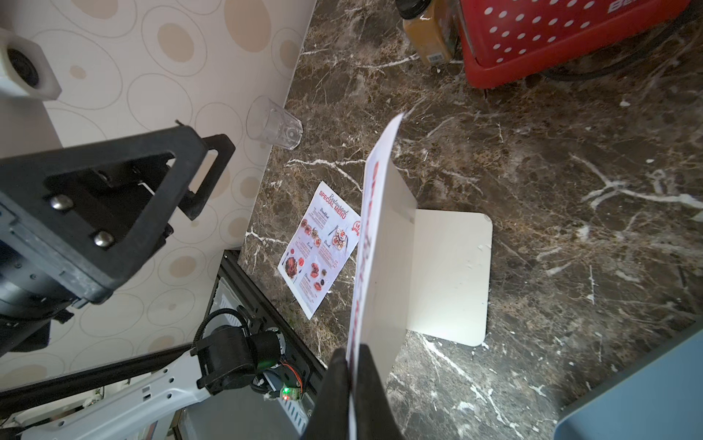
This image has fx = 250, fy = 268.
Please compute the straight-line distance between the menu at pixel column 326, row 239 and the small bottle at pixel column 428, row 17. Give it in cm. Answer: 33.6
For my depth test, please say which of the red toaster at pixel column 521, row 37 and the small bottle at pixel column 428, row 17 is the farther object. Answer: small bottle
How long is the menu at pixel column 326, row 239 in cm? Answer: 20.7
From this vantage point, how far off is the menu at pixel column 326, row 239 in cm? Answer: 46.0
